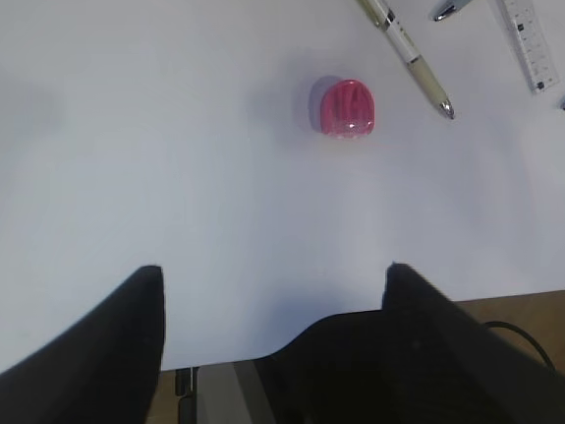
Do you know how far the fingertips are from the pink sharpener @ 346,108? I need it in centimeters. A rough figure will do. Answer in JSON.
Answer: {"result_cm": 24}
